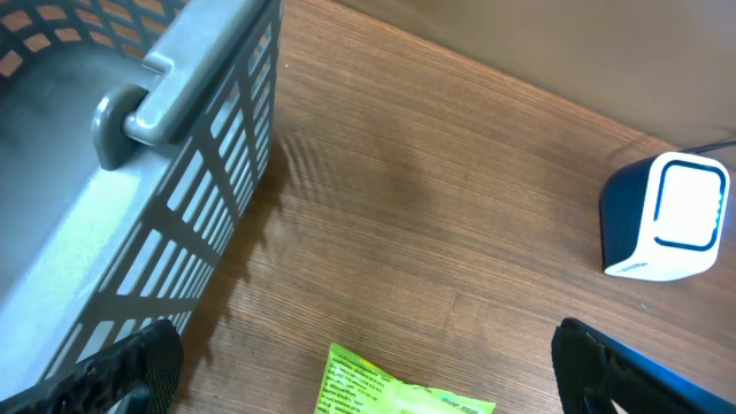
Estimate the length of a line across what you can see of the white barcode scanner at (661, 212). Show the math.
True span ≈ 13.5 cm
Edge pixels: (654, 279), (669, 151)
Span in pixels = √((669 - 654)² + (279 - 151)²) = 129 px
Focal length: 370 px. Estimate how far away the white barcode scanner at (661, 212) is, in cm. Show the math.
Depth = focal length × true span / span in pixels = 370 × 13.5 / 129 = 38.7 cm
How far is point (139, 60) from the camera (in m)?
0.364
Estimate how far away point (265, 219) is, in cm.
36.8
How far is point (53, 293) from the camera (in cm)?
11.0
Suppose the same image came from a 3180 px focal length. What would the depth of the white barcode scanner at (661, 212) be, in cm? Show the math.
Depth = focal length × true span / span in pixels = 3180 × 13.5 / 129 = 332.8 cm
